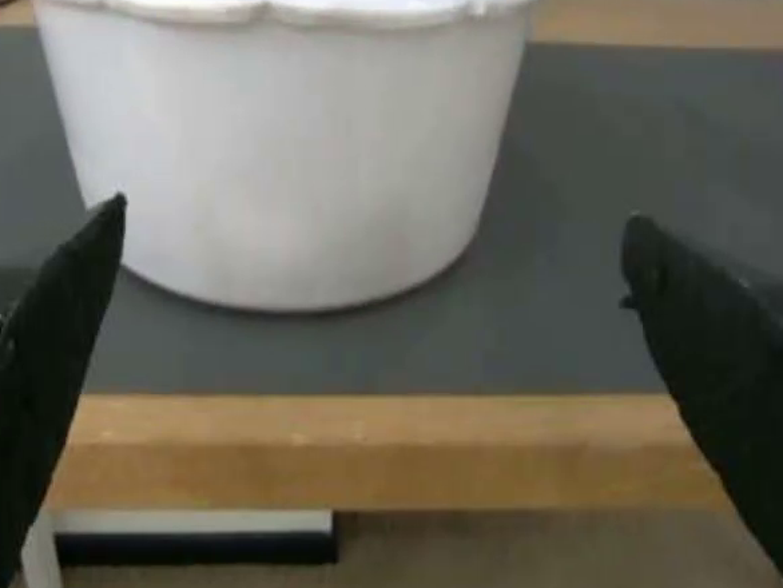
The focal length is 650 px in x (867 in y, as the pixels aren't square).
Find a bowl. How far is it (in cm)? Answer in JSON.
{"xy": [282, 99], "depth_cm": 21.6}
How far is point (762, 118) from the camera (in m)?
0.44
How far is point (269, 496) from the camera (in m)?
0.21
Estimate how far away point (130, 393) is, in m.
0.22
